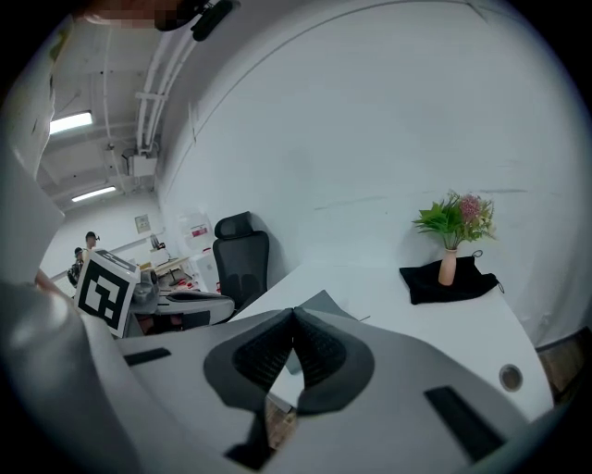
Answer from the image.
Question: How do point x=239, y=181 and point x=196, y=156 compare, which is closer to the camera? Format: JSON
Answer: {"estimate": "point x=239, y=181"}

Question: How far is point x=383, y=307 from where the picture was taken? Use centimetres. Format: JSON
Answer: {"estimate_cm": 35.6}

Question: Is point x=263, y=296 nearer to the camera than point x=177, y=254, or the other way round? Format: JSON
Answer: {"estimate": "point x=263, y=296"}

